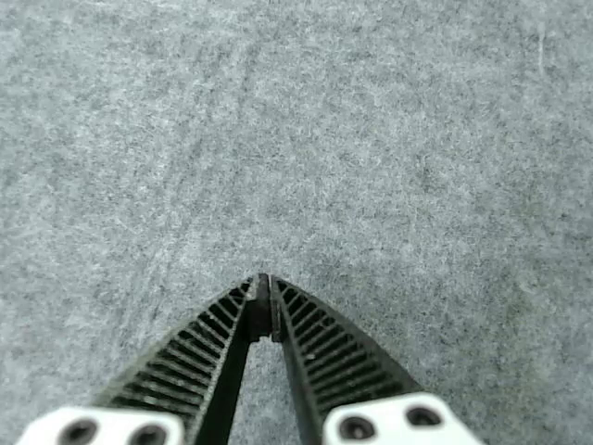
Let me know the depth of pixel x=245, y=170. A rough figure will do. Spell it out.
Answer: Sixteen centimetres.
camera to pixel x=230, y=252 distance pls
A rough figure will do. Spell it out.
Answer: Fifteen centimetres.
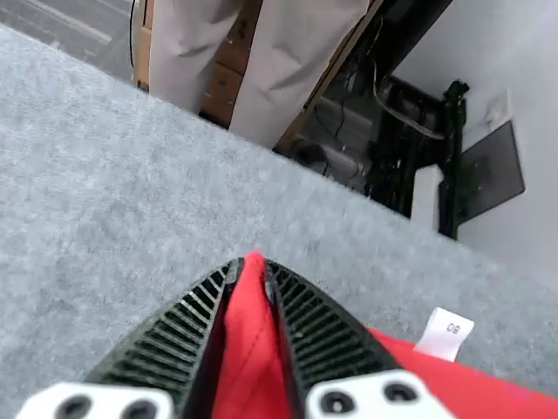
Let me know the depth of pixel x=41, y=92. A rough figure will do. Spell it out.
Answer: Twenty-nine centimetres.
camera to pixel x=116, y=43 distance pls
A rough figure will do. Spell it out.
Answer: One hundred eight centimetres.
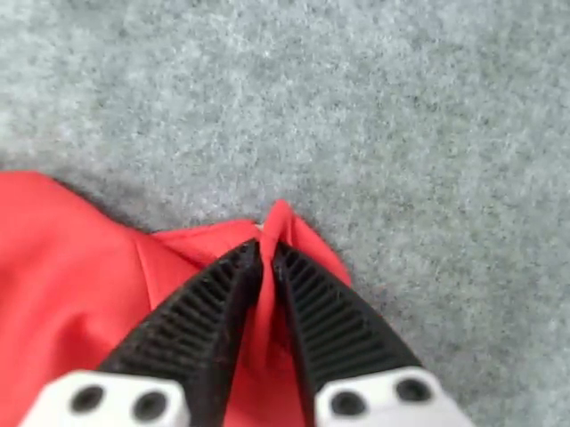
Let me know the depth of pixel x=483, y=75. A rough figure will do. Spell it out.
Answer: Thirteen centimetres.
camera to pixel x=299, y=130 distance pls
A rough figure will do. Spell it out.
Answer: Thirteen centimetres.
